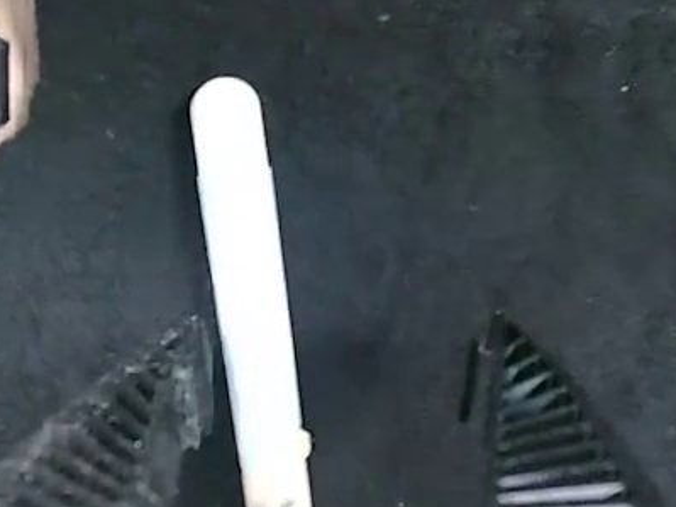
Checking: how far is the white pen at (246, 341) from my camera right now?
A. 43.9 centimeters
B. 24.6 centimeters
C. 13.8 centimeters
C. 13.8 centimeters
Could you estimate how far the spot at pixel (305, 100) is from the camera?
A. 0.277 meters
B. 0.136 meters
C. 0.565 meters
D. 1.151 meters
B. 0.136 meters
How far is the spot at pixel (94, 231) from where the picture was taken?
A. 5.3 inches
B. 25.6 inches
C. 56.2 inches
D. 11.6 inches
A. 5.3 inches
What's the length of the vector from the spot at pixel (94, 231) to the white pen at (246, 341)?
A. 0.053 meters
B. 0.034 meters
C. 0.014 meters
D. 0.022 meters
B. 0.034 meters
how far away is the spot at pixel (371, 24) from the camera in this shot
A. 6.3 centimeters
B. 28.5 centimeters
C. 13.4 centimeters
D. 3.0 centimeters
C. 13.4 centimeters
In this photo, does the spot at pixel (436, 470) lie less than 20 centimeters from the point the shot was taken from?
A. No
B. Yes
B. Yes
